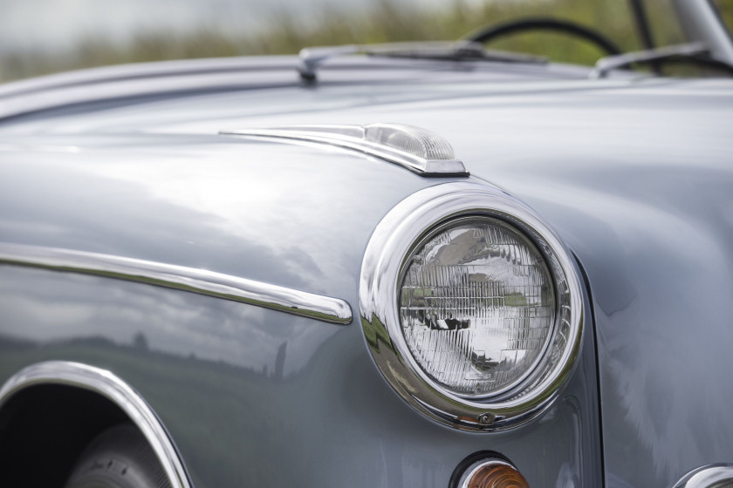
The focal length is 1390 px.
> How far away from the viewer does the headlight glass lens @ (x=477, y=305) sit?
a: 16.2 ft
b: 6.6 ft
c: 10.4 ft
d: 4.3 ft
d
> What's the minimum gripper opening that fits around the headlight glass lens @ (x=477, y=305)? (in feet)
0.5 ft
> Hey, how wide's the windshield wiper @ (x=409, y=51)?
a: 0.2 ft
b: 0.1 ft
b
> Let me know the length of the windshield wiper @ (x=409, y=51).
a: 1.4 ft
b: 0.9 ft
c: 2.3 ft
a
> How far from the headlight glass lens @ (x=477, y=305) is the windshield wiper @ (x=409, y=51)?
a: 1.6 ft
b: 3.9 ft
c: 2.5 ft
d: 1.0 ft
b
